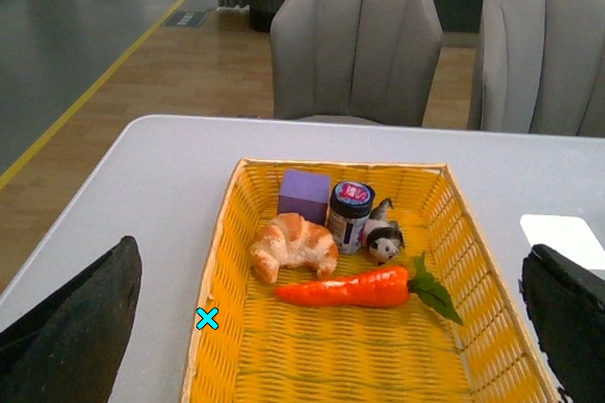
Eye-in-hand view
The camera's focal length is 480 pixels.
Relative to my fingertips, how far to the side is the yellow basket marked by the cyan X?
0.07 m to the left

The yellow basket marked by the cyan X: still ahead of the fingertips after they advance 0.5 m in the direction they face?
No

